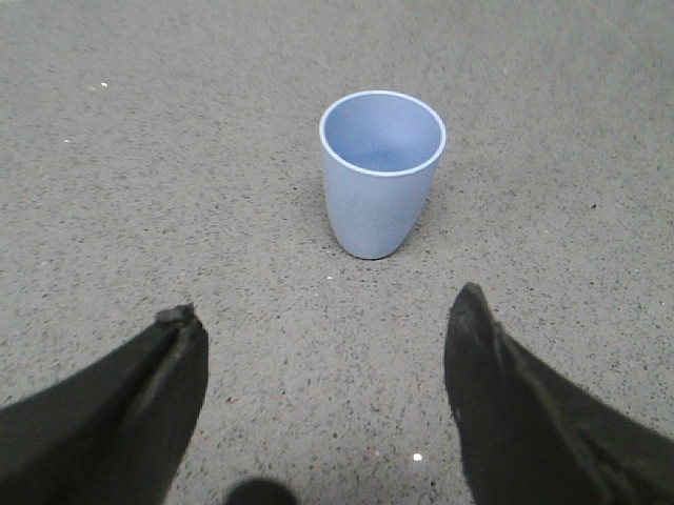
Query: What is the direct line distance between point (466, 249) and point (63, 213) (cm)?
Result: 31.3cm
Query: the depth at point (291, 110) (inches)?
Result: 19.4in
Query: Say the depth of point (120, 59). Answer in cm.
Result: 53.6cm
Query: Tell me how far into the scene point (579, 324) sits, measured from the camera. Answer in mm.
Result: 357mm
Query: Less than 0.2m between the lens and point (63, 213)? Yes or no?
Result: No
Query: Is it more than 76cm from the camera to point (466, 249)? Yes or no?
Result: No
